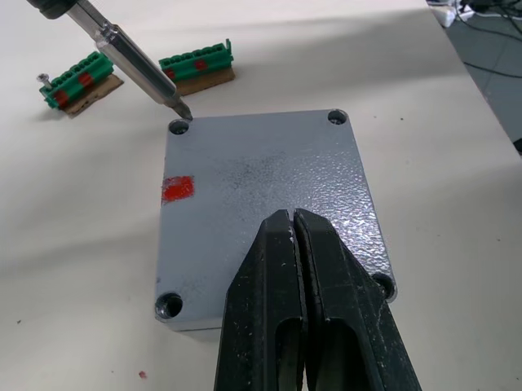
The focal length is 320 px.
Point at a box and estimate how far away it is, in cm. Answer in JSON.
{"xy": [192, 325], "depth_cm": 8.8}
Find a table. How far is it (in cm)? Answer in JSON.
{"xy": [74, 245], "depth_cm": 14.6}
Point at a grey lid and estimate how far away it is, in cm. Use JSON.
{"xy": [261, 174], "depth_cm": 10.9}
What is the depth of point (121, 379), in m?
0.120
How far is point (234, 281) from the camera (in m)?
0.072
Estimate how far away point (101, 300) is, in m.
0.134
